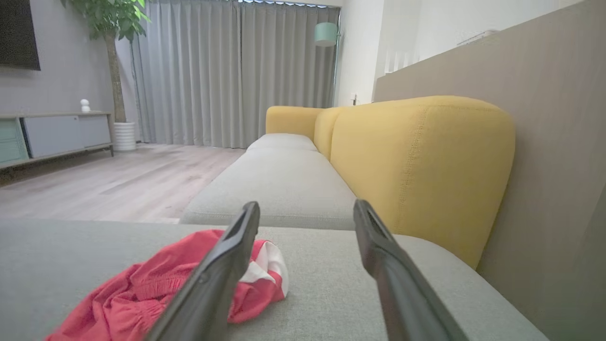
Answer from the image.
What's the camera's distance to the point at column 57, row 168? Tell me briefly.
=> 6.9 feet.
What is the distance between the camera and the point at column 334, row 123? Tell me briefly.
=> 5.5 feet from the camera.
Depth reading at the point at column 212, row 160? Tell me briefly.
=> It's roughly 9.1 feet from the lens.
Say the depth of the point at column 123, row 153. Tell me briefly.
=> Depth: 9.5 feet.
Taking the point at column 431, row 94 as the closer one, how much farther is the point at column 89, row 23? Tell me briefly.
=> 4.5 feet more distance.
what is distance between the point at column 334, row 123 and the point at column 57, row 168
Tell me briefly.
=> Around 8.5 feet.
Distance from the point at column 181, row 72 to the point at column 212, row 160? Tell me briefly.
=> Somewhere around 5.5 feet.
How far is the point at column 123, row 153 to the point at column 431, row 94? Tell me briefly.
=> Estimated: 11.2 feet.
